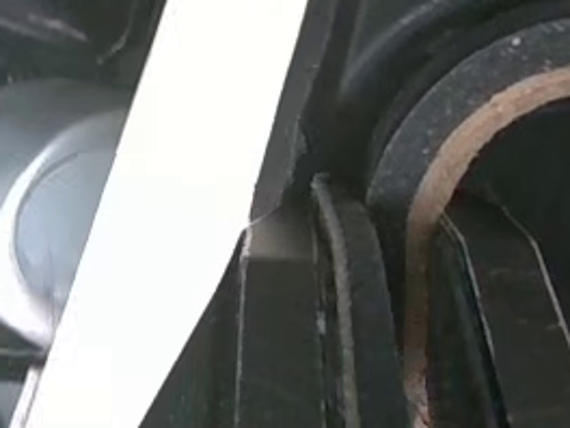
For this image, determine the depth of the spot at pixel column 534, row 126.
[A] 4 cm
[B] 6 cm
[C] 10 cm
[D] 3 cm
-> [C]
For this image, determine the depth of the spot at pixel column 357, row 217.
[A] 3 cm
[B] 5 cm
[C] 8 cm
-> [C]
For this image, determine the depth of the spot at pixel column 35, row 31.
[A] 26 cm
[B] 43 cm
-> [A]
